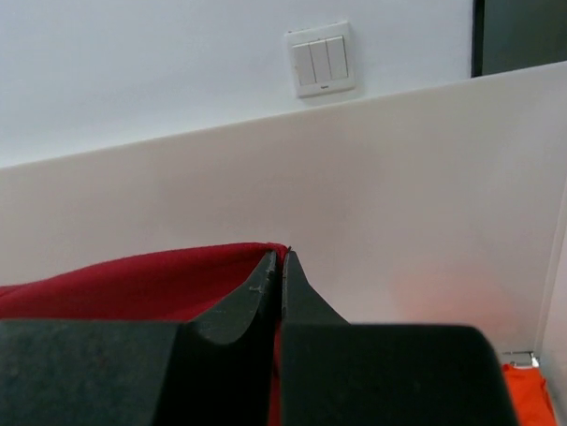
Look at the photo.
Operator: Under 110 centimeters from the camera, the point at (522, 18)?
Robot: No.
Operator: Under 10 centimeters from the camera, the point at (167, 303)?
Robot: No.
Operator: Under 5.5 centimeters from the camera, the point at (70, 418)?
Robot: Yes.
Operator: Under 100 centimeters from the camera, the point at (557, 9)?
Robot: No.
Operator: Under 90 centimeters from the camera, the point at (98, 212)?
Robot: Yes.
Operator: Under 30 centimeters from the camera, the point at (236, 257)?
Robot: Yes.
